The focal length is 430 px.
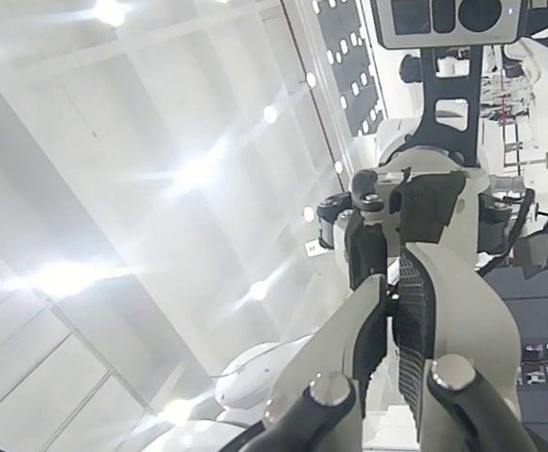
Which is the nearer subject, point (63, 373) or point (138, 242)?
point (63, 373)

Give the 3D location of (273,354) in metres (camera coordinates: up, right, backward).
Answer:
(-0.195, 0.004, -0.642)

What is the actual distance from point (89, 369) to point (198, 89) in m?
2.988

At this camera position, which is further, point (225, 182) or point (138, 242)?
point (225, 182)

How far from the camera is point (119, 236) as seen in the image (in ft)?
14.255

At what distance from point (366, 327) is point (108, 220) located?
4.441 metres

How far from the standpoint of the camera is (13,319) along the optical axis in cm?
383.5

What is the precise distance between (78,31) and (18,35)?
0.471 metres

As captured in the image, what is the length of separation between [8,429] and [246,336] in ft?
7.263

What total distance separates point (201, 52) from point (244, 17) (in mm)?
884

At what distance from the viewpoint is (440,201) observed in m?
0.179

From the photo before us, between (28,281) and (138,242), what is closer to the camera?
(28,281)

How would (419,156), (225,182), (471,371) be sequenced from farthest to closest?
(225,182), (419,156), (471,371)

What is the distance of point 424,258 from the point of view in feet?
0.352

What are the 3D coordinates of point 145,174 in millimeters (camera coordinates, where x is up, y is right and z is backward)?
(455, -1128, -4598)

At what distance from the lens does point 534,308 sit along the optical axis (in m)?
3.683

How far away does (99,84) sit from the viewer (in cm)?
442.5

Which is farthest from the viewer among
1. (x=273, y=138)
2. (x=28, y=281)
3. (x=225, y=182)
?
(x=273, y=138)

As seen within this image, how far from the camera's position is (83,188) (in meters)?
4.227

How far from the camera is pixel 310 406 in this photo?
8.1cm

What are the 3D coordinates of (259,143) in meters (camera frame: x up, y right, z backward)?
(0.995, -0.086, -5.604)

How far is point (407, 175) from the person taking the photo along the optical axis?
20.2cm

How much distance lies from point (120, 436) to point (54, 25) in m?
3.588
